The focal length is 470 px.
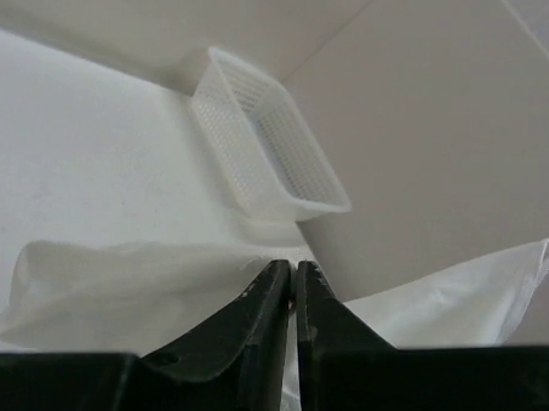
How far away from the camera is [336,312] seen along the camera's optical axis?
97 millimetres

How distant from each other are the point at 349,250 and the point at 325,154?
0.21 meters

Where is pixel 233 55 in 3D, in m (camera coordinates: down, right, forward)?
(-0.287, -0.078, 0.919)

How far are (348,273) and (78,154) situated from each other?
55.5cm

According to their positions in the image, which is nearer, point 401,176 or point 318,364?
point 318,364

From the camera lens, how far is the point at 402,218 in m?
0.89

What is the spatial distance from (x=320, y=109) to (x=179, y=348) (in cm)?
96.5

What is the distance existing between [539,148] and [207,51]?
0.59m

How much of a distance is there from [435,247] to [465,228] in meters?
0.07

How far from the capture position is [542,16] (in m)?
1.29

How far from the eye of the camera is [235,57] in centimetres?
92.1

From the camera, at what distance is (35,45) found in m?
0.68

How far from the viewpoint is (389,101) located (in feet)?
3.01

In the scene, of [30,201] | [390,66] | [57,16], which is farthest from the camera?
[390,66]

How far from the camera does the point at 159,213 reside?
0.67 metres

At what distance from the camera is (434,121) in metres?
0.86

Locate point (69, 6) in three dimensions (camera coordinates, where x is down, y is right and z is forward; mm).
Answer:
(-281, -289, 692)

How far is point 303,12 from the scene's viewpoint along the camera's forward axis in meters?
0.90

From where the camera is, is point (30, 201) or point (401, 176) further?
point (401, 176)

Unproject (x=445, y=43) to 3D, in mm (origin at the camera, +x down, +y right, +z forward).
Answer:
(-300, 316, 858)

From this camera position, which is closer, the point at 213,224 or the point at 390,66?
the point at 213,224

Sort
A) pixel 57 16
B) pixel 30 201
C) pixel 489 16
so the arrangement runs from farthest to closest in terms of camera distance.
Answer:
pixel 489 16 → pixel 57 16 → pixel 30 201

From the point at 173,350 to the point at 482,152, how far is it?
833mm
